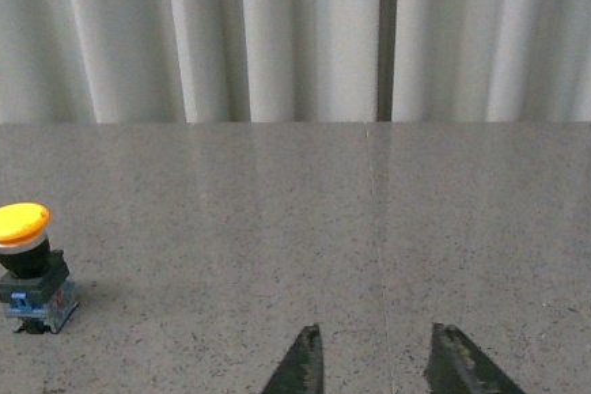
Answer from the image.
Prompt: How far off are the gripper fingertips from the yellow cap? Report lengths in centimetres. Round it. Tell me briefly.
Response: Looks like 28 centimeters.

